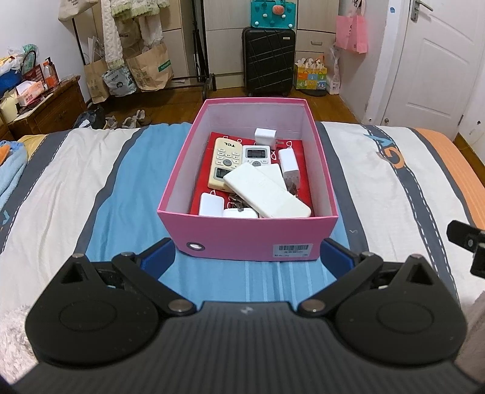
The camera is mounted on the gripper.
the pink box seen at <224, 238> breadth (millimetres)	214
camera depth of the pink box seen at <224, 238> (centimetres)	27.3
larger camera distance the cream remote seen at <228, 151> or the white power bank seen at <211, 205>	cream remote
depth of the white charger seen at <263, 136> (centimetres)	43.7
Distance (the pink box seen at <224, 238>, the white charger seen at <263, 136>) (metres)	0.240
